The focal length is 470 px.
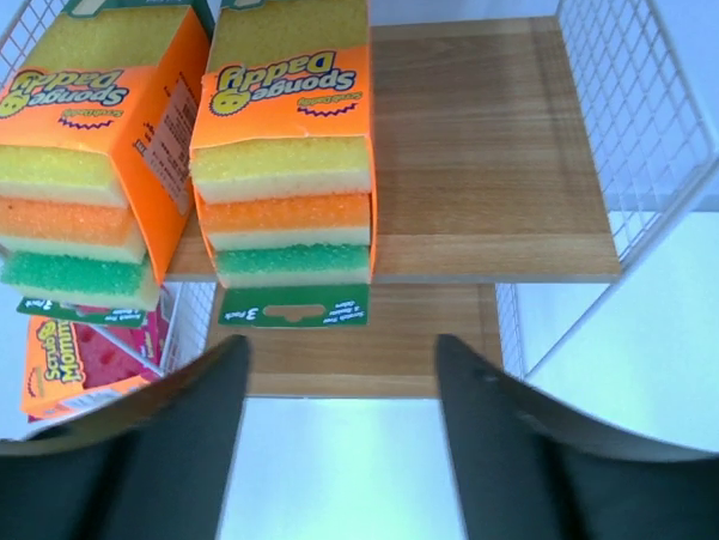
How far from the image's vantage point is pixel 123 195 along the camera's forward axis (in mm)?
194

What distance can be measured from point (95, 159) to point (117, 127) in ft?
0.054

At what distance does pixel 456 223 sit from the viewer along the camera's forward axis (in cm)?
22.9

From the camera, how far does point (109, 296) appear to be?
20.8 cm

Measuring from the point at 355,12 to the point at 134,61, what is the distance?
0.336ft

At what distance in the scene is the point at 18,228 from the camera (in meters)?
0.200

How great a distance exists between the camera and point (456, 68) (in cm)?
28.6

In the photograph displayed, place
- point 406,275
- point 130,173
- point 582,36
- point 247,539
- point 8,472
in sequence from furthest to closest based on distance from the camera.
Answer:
1. point 247,539
2. point 582,36
3. point 406,275
4. point 130,173
5. point 8,472

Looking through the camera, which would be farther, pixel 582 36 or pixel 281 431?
pixel 281 431

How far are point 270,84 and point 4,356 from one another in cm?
47.9

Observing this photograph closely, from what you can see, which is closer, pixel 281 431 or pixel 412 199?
pixel 412 199

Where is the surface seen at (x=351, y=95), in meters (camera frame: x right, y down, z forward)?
(-0.003, -0.068, 0.184)

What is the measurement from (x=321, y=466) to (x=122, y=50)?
34.8 cm

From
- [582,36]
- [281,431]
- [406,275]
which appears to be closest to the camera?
[406,275]

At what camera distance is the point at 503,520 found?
0.275ft

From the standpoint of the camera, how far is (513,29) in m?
0.302

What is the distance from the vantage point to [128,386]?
42.7cm

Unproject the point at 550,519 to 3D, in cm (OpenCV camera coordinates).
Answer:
(2.7, 3.5, 6.5)

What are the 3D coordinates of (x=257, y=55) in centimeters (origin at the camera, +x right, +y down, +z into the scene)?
(-4.4, -9.3, 20.3)

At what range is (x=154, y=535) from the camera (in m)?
0.075

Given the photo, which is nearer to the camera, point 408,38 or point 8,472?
point 8,472

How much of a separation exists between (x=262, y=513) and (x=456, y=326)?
0.243m

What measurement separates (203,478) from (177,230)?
156mm
